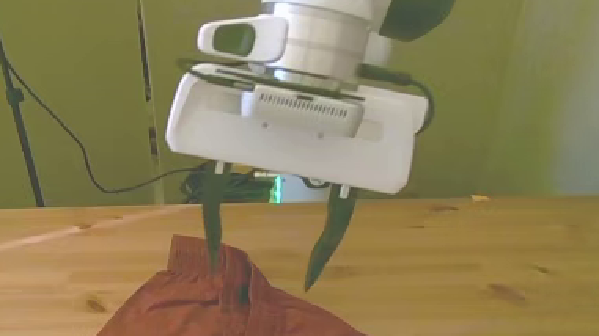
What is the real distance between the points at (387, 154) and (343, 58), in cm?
8.6
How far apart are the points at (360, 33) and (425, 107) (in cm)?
8.4
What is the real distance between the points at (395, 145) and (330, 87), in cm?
7.0
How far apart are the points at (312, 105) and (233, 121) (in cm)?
6.3
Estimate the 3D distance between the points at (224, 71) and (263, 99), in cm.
3.9
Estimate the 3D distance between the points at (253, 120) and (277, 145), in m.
0.028
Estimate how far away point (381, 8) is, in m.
0.530
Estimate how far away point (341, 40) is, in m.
0.451
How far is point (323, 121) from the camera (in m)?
0.491
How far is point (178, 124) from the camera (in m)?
0.494
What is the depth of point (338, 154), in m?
0.495
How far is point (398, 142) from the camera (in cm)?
48.9
